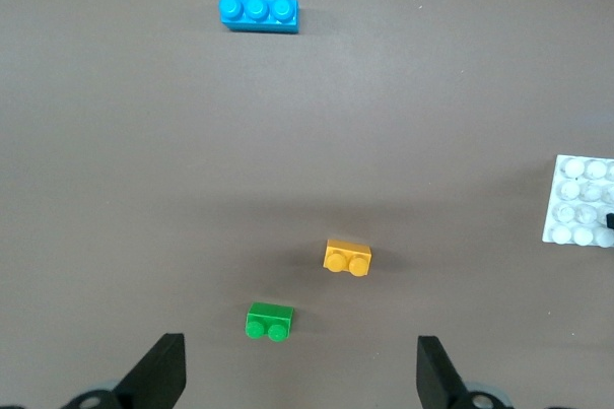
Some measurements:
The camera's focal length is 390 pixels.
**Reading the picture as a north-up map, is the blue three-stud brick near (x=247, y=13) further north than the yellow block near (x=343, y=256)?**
yes

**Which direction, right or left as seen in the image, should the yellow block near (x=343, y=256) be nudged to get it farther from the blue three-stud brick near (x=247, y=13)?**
right

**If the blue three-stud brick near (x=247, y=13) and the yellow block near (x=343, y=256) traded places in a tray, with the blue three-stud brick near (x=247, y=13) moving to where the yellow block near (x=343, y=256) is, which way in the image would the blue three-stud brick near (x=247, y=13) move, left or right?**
right

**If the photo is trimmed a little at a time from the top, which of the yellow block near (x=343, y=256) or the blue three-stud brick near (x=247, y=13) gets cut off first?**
the blue three-stud brick

